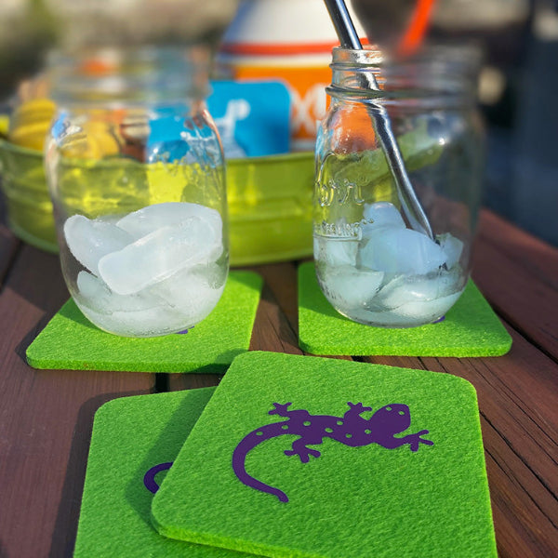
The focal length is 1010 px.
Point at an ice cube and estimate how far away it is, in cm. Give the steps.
Position in the image: (159, 256)
Edges: (102, 279), (215, 232)
Apparent size = √((215 − 102)² + (279 − 232)²) = 122 px
Actual size ≈ 5.3 cm
Depth = focal length × actual size ÷ apparent size = 1010 × 5.3 ÷ 122 = 43.9 cm
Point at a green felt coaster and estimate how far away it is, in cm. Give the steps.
Position in the image: (153, 351)
Edges: (27, 358), (252, 325)
Apparent size = √((252 − 27)² + (358 − 325)²) = 227 px
Actual size ≈ 10.0 cm
Depth = focal length × actual size ÷ apparent size = 1010 × 10.0 ÷ 227 = 44.5 cm
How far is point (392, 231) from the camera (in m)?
0.449
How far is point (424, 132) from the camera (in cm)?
51.9
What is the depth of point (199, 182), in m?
0.482
